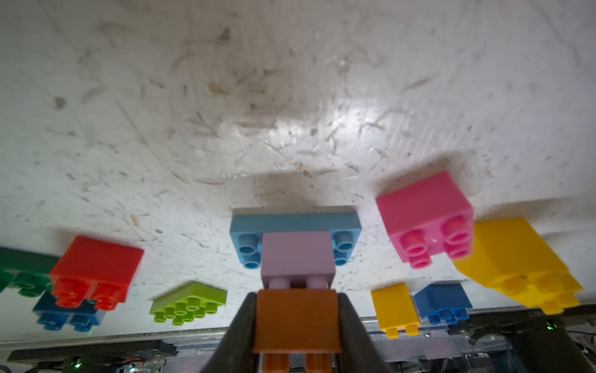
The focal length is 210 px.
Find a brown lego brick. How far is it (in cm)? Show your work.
Pixel: (296, 327)
Edge pixels: (256, 321), (338, 321)
Size in pixels = 338 - 256 = 82 px
True size ≈ 2.9 cm
Distance = focal length · true size / size in pixels = 210 · 2.9 / 82 = 7.4 cm
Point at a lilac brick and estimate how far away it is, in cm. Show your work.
Pixel: (299, 258)
Edge pixels: (261, 260), (334, 258)
Size in pixels = √((334 - 261)² + (260 - 258)²) = 73 px
True size ≈ 3.1 cm
Distance = focal length · true size / size in pixels = 210 · 3.1 / 73 = 8.9 cm
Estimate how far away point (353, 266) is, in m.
0.150
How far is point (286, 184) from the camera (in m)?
0.089
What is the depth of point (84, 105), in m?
0.061
